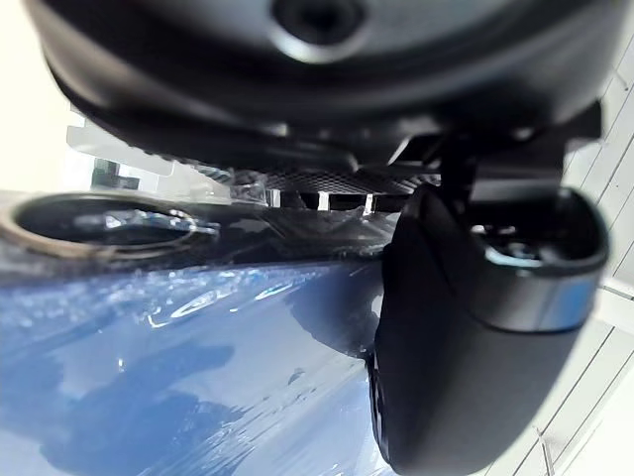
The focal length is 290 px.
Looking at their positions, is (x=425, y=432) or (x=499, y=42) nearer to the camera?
(x=499, y=42)

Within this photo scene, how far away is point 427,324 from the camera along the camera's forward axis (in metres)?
0.056

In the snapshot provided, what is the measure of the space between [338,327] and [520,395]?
0.043 meters

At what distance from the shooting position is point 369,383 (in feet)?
0.333

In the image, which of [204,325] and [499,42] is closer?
[499,42]

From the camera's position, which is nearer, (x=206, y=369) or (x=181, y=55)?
(x=181, y=55)

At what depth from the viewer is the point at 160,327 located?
0.054 meters

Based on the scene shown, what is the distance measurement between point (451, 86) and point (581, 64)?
0.019m

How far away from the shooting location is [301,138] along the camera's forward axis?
0.048 meters

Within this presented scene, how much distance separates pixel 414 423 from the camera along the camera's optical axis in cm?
6.4

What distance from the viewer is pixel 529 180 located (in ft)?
0.153

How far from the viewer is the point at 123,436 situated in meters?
0.060

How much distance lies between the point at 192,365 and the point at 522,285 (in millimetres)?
63

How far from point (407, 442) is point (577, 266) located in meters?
0.051

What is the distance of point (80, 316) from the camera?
0.046 meters

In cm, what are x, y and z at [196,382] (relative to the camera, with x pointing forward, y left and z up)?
(6.4, 2.9, -2.8)

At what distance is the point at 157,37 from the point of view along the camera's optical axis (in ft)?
0.125

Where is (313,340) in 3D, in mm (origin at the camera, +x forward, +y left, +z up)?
(78, 4, -23)

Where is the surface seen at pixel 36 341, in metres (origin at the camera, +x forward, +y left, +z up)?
(0.044, 0.044, -0.013)

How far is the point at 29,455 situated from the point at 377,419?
7.2 cm
